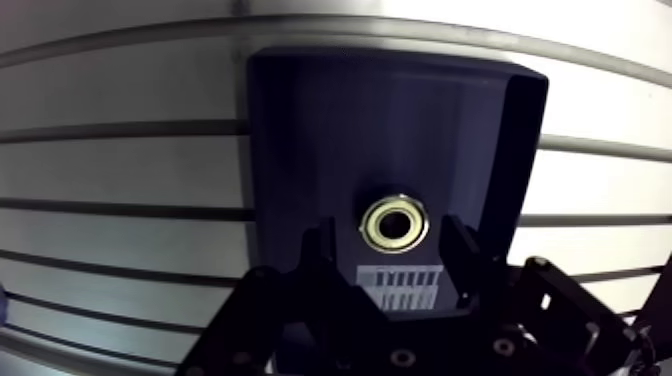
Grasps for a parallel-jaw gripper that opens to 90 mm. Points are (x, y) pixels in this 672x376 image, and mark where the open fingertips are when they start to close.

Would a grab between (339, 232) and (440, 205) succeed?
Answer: Yes

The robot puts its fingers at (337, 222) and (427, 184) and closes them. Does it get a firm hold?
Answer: Yes

